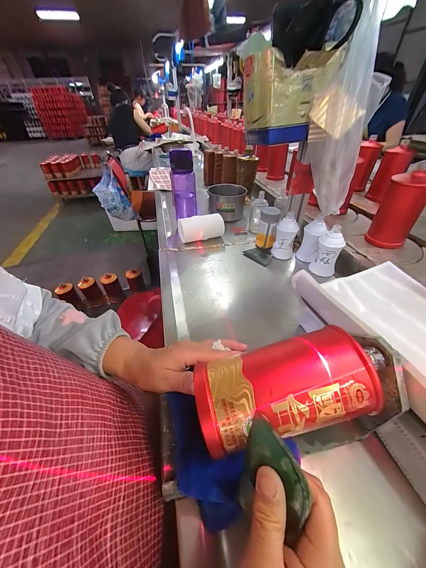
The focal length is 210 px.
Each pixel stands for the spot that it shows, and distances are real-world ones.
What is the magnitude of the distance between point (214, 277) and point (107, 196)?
3.347ft

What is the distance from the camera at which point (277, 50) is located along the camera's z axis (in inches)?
13.32

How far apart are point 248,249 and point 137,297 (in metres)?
0.532

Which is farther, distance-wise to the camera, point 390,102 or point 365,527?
point 390,102

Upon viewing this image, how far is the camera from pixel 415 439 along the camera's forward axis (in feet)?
0.756

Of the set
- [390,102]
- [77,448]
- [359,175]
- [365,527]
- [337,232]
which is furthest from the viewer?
[390,102]

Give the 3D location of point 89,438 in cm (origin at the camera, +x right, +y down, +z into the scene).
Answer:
(-11.4, 14.3, 19.6)

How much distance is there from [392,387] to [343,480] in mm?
124

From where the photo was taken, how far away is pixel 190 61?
2051 mm

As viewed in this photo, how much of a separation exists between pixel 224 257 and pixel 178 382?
402mm

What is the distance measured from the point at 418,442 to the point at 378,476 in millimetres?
61

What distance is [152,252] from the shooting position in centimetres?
188.2

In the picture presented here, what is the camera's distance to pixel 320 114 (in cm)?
39.8

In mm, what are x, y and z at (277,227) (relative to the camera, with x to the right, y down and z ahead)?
(165, -143, 540)

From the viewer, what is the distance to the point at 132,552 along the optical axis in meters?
0.197

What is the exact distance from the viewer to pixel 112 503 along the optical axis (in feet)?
0.652

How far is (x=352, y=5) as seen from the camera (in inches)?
13.27

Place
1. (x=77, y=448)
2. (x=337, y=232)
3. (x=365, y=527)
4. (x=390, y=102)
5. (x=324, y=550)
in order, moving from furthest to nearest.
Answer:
(x=390, y=102) > (x=337, y=232) > (x=365, y=527) > (x=77, y=448) > (x=324, y=550)

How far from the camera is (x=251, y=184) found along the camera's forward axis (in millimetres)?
898

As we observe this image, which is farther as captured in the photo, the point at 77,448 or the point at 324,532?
the point at 77,448

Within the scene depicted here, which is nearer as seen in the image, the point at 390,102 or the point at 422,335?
the point at 422,335

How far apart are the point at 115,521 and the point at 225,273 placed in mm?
438

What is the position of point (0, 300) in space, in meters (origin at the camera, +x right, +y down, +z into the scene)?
(-0.225, 0.017, 0.225)
